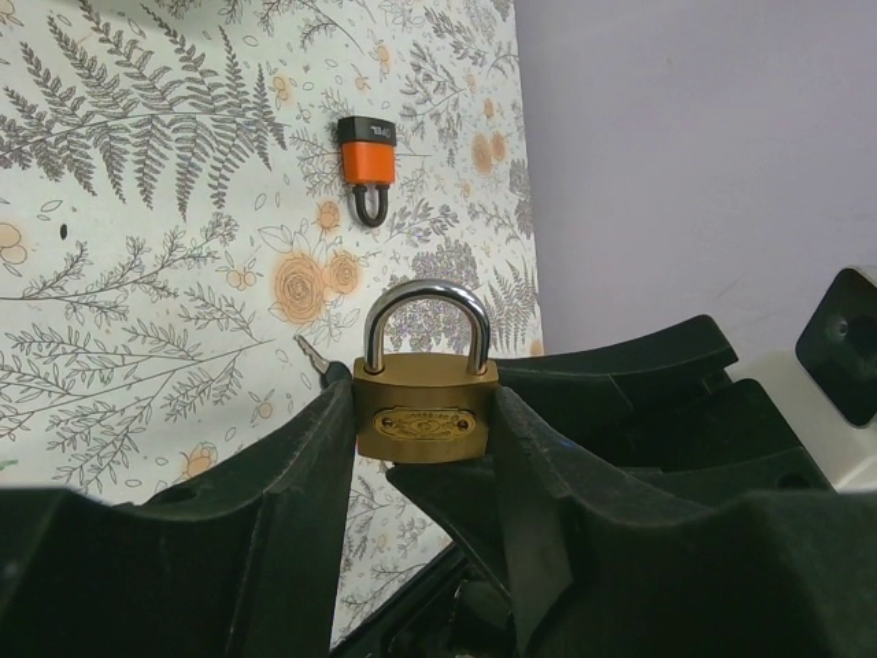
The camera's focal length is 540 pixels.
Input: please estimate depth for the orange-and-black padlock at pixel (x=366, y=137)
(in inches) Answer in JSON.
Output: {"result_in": 14.0}
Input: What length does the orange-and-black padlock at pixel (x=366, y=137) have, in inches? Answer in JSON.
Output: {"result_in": 2.8}
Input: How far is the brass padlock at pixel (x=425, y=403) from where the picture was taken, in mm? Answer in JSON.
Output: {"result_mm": 136}
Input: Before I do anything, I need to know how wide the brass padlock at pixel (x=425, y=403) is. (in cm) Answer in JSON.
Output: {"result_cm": 3.7}
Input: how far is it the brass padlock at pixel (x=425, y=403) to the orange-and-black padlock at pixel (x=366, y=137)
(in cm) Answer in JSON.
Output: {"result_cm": 26.8}
